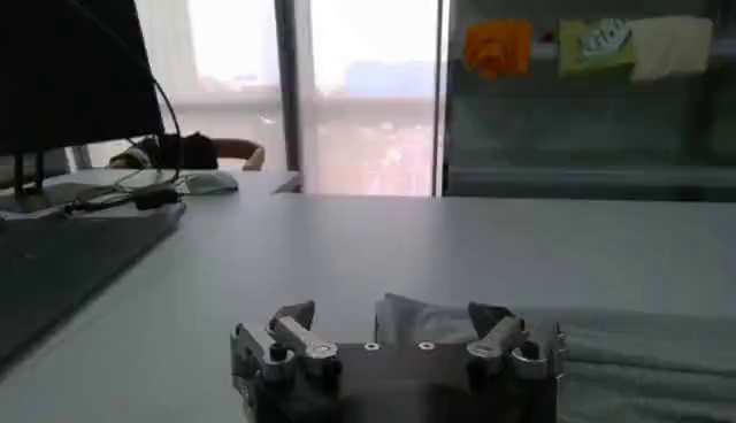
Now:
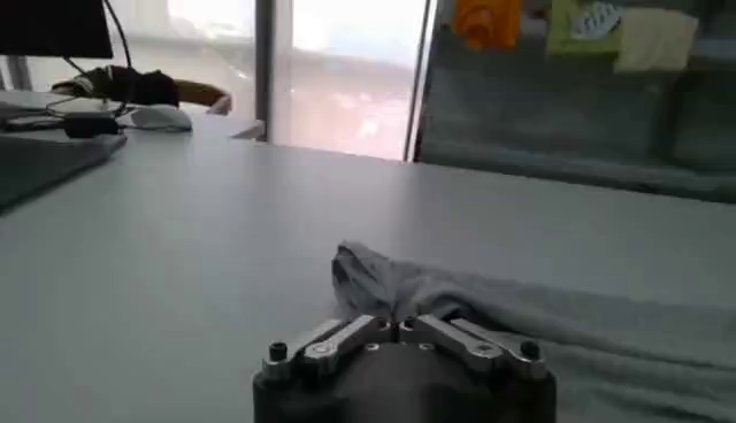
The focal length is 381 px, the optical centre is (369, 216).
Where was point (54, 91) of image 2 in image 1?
[112, 165]
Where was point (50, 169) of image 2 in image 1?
[131, 242]
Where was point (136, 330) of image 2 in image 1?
[228, 378]
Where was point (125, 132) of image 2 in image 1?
[183, 199]
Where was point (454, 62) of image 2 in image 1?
[471, 91]
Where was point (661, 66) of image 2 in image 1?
[680, 70]
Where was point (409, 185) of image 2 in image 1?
[441, 221]
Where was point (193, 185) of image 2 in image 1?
[249, 243]
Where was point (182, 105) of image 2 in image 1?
[220, 161]
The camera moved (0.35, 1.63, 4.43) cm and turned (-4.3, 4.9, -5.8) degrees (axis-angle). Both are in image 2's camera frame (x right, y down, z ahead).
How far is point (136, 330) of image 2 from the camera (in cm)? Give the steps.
Match in image 1: (228, 378)
Lens distortion: small
With the camera's turn undone = (228, 378) rotated by (4.3, -4.9, 5.8) degrees = (180, 334)
Parallax in x = 180 − 136 = 44 px
Pixels from centre = 180 − 369 = -189 px
Depth = (focal length × move right − pixels from centre × move ahead) ÷ parallax = (381 × 0.35 − (-189) × 4.43) ÷ 44 = (133.35 − (-837.27)) ÷ 44 = 970.62 ÷ 44 = 22.1 cm
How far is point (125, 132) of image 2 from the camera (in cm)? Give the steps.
Match in image 1: (183, 199)
Lens distortion: small
With the camera's turn undone = (183, 199) rotated by (4.3, -4.9, 5.8) degrees = (143, 147)
Parallax in x = 143 − 125 = 18 px
Pixels from centre = 143 − 369 = -226 px
Depth = (focal length × move right − pixels from centre × move ahead) ÷ parallax = (381 × 0.35 − (-226) × 4.43) ÷ 18 = (133.35 − (-1001.18)) ÷ 18 = 1134.53 ÷ 18 = 63.0 cm
